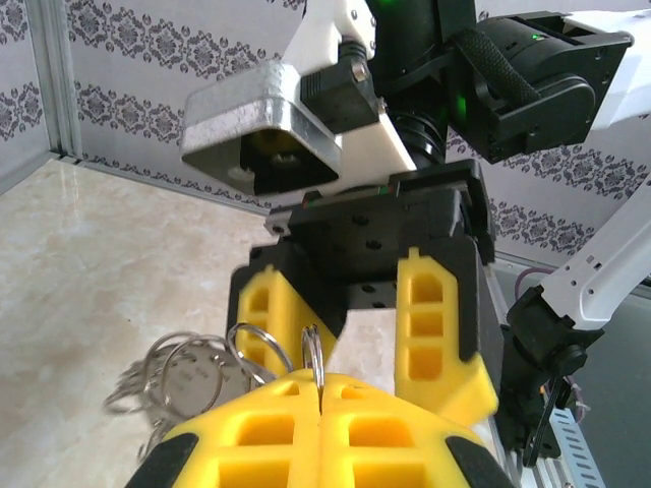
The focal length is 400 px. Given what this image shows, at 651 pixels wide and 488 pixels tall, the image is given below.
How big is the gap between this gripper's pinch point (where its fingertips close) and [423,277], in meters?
0.056

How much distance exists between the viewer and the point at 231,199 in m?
0.702

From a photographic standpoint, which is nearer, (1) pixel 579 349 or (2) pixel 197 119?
(2) pixel 197 119

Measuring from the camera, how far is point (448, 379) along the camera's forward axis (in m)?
0.116

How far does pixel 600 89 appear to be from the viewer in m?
0.209

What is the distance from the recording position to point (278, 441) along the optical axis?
0.073 meters

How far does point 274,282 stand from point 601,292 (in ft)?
1.294

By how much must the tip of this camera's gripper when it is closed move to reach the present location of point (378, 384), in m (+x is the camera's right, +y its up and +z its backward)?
(0.072, -0.131, -0.388)

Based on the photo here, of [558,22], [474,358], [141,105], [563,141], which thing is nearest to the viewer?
[474,358]

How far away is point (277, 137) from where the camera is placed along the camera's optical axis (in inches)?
4.12

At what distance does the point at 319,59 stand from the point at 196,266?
48.4 cm

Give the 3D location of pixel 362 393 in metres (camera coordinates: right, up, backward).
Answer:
(0.009, -0.029, -0.080)

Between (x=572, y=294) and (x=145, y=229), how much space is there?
55.8 centimetres

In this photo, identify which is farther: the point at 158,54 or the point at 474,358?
the point at 158,54

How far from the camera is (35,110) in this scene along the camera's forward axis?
0.653 metres

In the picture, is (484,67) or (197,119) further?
(484,67)

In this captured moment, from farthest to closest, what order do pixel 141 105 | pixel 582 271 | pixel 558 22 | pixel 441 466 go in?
1. pixel 141 105
2. pixel 582 271
3. pixel 558 22
4. pixel 441 466

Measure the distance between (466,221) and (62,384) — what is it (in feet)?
1.357

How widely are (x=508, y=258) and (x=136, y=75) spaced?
2.449 ft

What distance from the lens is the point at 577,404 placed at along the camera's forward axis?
529 mm

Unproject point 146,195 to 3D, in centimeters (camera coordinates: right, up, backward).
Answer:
(-28.1, 8.5, -65.2)

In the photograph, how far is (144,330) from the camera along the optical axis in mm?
457

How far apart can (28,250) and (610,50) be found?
23.90 inches

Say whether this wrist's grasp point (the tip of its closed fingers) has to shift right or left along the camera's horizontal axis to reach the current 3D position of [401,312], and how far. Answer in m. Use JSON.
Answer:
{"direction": "right", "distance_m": 0.026}

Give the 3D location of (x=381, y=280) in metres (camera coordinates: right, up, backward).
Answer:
(0.029, -0.015, -0.183)

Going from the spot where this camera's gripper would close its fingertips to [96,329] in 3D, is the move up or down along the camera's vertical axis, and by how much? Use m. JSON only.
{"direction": "down", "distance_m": 0.058}

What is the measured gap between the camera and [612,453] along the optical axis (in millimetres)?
487
